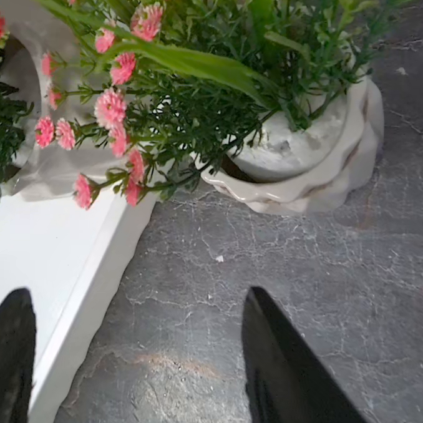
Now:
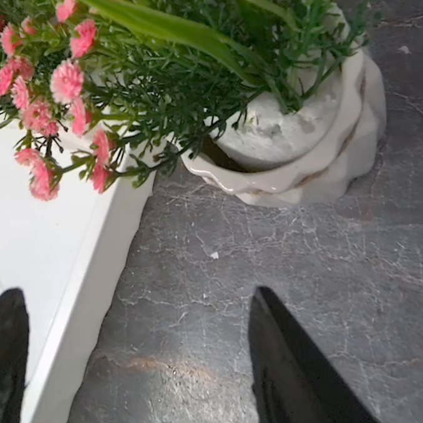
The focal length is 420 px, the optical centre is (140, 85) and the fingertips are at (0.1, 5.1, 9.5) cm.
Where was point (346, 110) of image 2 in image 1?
[350, 129]
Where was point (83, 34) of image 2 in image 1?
[123, 65]
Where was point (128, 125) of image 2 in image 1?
[158, 145]
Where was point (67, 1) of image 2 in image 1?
[106, 35]
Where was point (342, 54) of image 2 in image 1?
[348, 81]
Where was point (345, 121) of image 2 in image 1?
[349, 140]
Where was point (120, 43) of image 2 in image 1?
[152, 71]
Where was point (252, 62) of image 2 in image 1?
[268, 87]
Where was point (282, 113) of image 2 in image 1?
[291, 130]
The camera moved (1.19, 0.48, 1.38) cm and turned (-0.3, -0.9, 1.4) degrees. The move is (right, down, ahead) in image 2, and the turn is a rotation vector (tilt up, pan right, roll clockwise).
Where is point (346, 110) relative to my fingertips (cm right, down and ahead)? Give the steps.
Match in image 1: (350, 129)
Lens distortion: small
With the camera's turn undone = (350, 129) rotated by (0.3, 0.9, -1.4) degrees = (359, 122)
Disparity in x = 359 - 346 = 13 px
Pixels from centre = 359 - 140 = 219 px
Depth = (focal length · move right - pixels from centre · move ahead) / disparity = (420 · 1.19 - 219 · 1.38) / 13 = (499.8 - 302.22) / 13 = 197.58 / 13 = 15.2 cm
Right of the camera = (x - centre x) · depth / focal length = (346 - 140) · 15.2 / 420 = 7.5 cm
Down from the camera = (y - centre y) · depth / focal length = (110 - 85) · 15.2 / 420 = 0.9 cm
Offset = (right, down, depth) - fingertips = (7.5, 0.9, 15.2) - (0.1, 5.1, 9.5) = (7.4, -4.2, 5.7) cm
Would closing now pinch that exact spot? no
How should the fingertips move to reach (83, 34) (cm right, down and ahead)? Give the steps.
Match in image 1: (123, 65)
Lens distortion: small
With the camera's turn undone = (123, 65) rotated by (0.3, 0.9, -1.4) degrees = (129, 63)
Disparity in x = 129 - 83 = 46 px
Pixels from centre = 129 - 140 = -11 px
Depth = (focal length · move right - pixels from centre · move ahead) / disparity = (420 · 1.19 - (-11) · 1.38) / 46 = (499.8 - (-15.18)) / 46 = 514.98 / 46 = 11.2 cm
Right of the camera = (x - centre x) · depth / focal length = (83 - 140) · 11.2 / 420 = -1.5 cm
Down from the camera = (y - centre y) · depth / focal length = (34 - 85) · 11.2 / 420 = -1.4 cm
Offset = (right, down, depth) - fingertips = (-1.5, -1.4, 11.2) - (0.1, 5.1, 9.5) = (-1.6, -6.5, 1.7) cm
Would closing now pinch that exact spot? no
